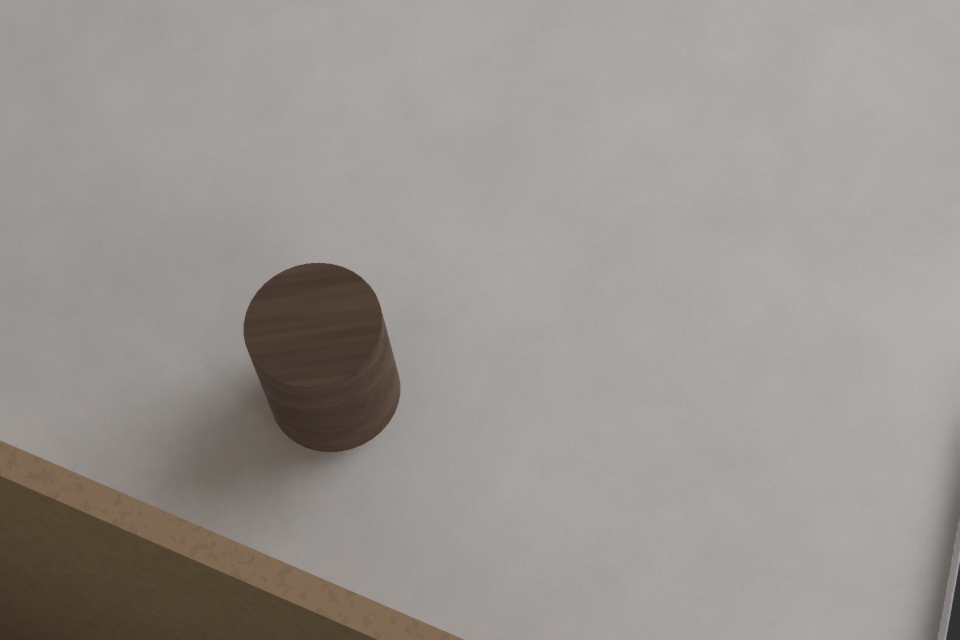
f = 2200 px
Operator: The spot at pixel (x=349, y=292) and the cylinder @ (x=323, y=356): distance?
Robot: 21 mm
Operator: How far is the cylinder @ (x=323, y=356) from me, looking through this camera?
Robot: 614 mm
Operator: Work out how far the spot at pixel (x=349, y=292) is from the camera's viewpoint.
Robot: 623 mm
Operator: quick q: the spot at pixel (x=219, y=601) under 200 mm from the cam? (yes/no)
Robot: No
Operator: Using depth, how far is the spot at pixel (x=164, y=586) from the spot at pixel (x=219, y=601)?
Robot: 17 mm
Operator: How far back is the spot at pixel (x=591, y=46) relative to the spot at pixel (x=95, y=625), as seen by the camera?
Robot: 157 mm
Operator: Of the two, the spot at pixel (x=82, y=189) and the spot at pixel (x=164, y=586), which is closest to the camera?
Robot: The spot at pixel (x=164, y=586)
